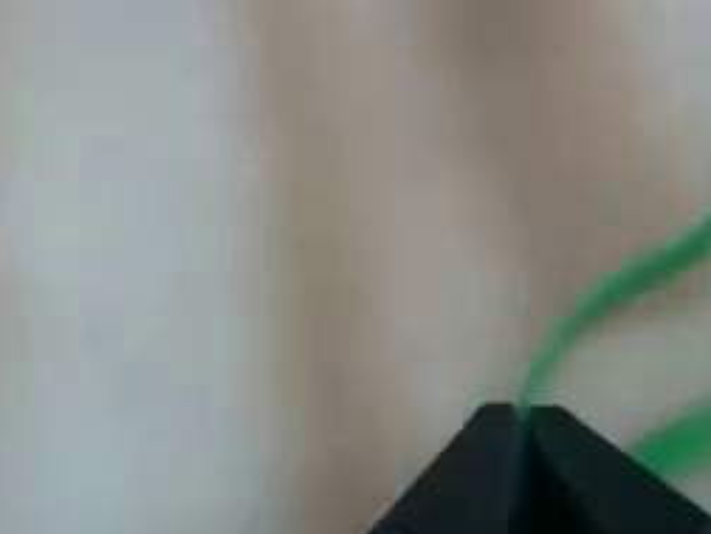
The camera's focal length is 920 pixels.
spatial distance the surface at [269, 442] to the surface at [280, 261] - 2.1cm
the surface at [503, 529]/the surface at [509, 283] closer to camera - the surface at [503, 529]
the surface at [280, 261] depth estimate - 10.7cm
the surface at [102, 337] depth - 10.7cm
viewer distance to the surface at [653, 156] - 10.7cm
